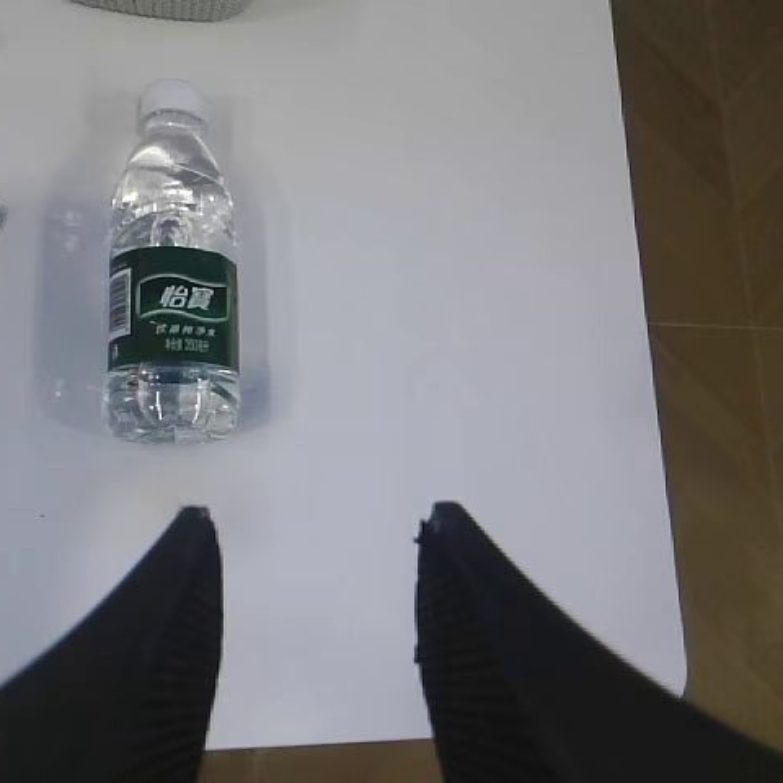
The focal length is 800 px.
Distance of the bottle @ (172, 300) from the lens?
[1] 743 mm
[2] 354 mm
[3] 168 mm
[4] 1560 mm
2
Which way is the bottle @ (172, 300) from the fingertips, left or right, and how far?
[1] 60 mm to the right
[2] 60 mm to the left
2
